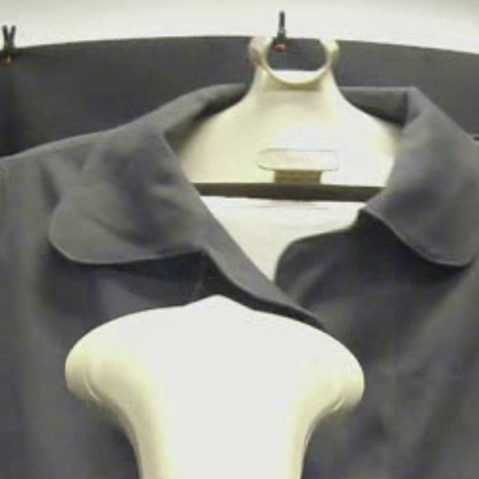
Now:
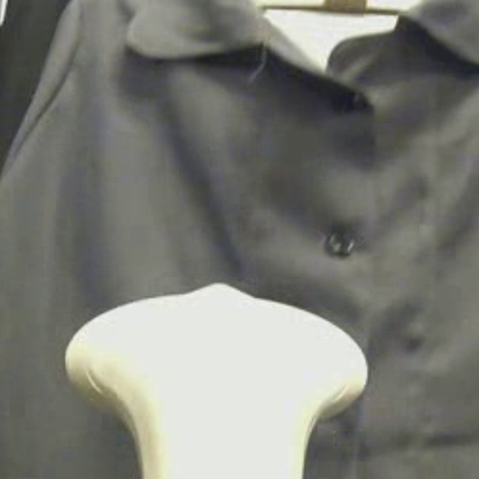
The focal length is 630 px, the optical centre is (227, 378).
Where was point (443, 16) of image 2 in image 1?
[409, 210]
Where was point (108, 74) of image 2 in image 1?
[29, 279]
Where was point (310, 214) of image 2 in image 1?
hidden
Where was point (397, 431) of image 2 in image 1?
out of view
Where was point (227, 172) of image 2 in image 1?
hidden
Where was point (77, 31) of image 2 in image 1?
out of view
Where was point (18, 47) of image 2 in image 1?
out of view
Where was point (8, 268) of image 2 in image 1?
out of view
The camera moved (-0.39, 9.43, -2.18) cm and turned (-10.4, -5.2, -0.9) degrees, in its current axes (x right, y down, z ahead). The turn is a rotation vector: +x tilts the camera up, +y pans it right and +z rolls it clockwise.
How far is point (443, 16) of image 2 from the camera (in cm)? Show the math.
Same point in image 1: (409, 210)
Lens distortion: too large to triangulate
Depth by eye ≈ 30.2 cm
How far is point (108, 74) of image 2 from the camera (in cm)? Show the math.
Same point in image 1: (29, 279)
Lens distortion: too large to triangulate
Depth by eye ≈ 35.7 cm
